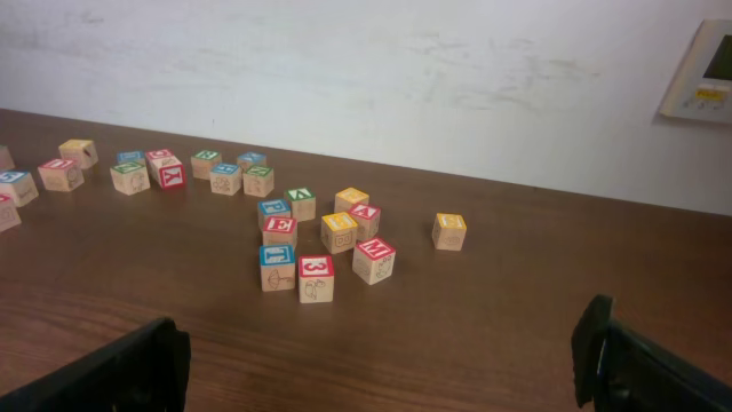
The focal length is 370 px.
Looking at the spot at pixel (x=268, y=306) and the spot at pixel (x=212, y=203), the one further back is the spot at pixel (x=212, y=203).
The camera sees the spot at pixel (x=482, y=359) at a depth of 30.1 cm.
From where the picture was taken, the spot at pixel (x=485, y=215) is about 51.0 cm away.
In camera coordinates, the spot at pixel (x=357, y=56) has a depth of 54.8 cm.
The scene depth at the spot at pixel (x=542, y=288) is 38.8 cm.
Seen from the camera, the spot at pixel (x=133, y=288) lies at a depth of 33.0 cm.
The spot at pixel (x=212, y=203) and the spot at pixel (x=485, y=215) sit about 36.2 cm from each other.
